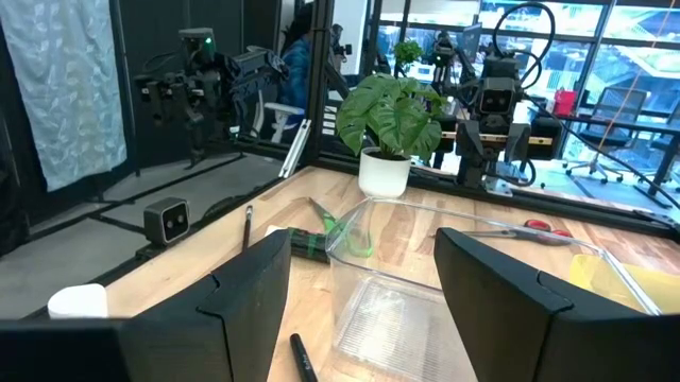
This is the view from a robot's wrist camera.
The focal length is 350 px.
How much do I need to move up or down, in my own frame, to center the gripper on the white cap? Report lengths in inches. 2.8 inches down
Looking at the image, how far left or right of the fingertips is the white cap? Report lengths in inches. 6.2 inches to the left
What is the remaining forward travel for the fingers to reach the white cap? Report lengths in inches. 2.5 inches
